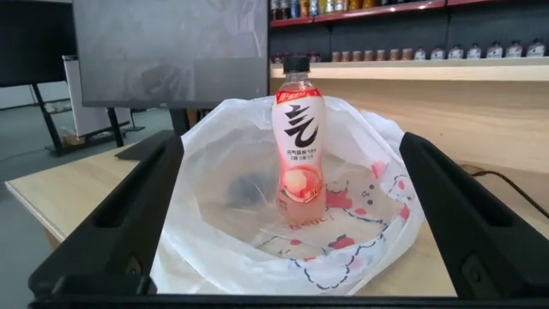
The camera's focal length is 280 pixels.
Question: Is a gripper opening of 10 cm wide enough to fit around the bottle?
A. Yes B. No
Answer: A.

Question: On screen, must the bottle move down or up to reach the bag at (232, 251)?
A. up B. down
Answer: B.

